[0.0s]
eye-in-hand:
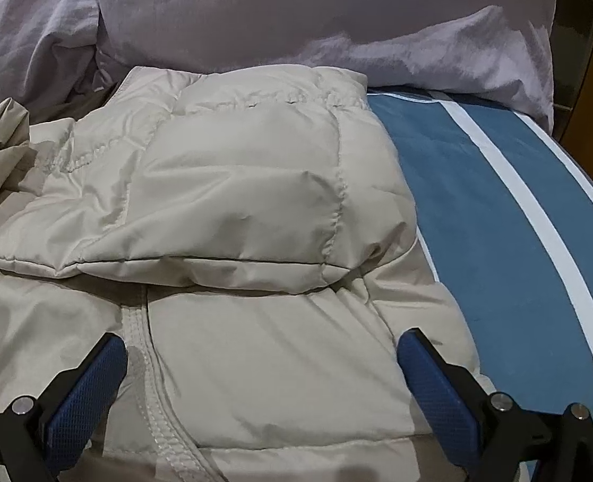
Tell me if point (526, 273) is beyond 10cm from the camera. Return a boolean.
true

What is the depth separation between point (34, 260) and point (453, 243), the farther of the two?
7.6cm

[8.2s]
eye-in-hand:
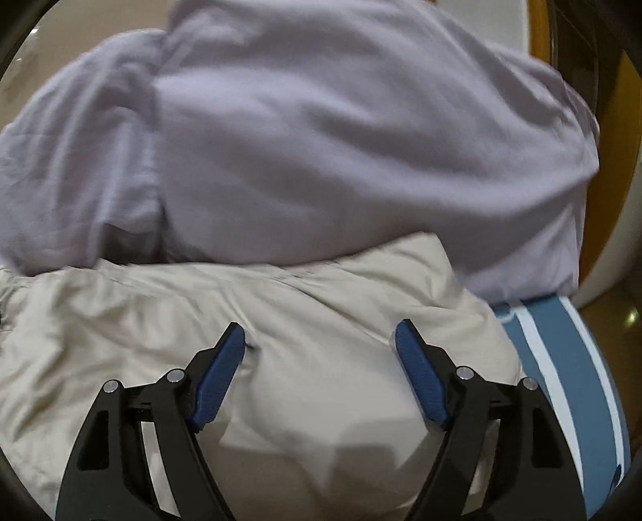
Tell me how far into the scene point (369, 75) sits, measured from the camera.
11.5cm

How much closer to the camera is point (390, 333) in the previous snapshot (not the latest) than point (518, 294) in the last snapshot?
9.1cm

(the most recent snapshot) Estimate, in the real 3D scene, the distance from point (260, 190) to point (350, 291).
8.0cm

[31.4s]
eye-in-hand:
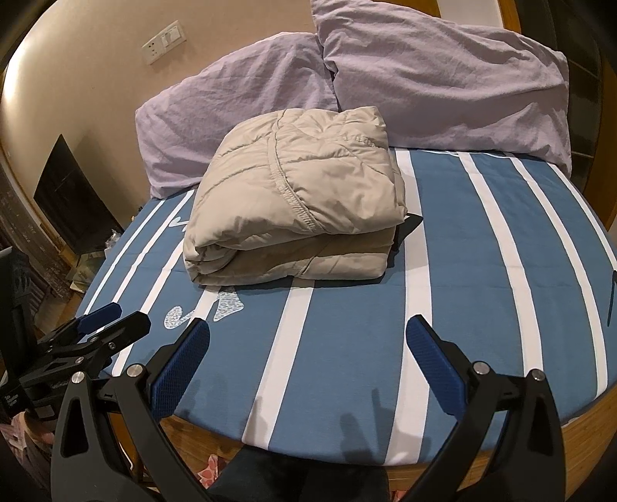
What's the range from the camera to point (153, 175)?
58.8cm

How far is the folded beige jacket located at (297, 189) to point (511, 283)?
25.0cm

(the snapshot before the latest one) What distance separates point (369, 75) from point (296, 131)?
5.7cm

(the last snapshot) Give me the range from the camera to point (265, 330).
24.1cm

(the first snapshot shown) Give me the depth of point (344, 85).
17.1cm

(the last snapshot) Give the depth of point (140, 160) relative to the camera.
77.9cm

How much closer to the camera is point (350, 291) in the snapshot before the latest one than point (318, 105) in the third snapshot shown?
28.9cm

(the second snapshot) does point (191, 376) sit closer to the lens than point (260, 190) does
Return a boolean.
true

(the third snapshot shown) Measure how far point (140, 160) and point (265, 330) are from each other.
97.8cm

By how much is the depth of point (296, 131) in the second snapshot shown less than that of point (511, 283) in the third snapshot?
5.9cm

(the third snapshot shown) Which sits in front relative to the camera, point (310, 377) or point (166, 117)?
point (310, 377)

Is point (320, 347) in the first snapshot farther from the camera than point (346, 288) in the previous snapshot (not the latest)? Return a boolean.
false

